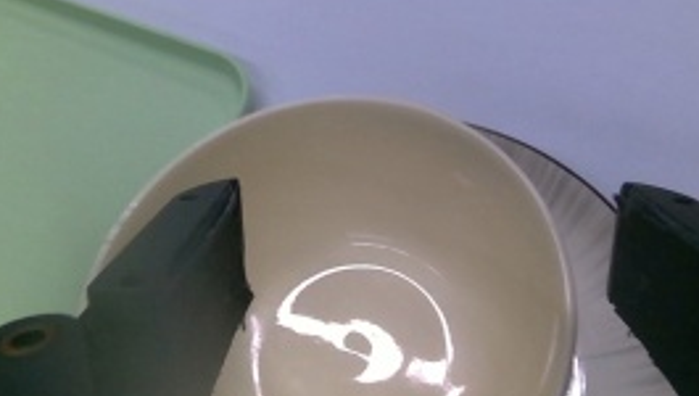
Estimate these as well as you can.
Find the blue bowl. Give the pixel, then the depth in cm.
No blue bowl in this image
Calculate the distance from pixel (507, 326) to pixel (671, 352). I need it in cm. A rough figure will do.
8
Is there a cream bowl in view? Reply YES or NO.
YES
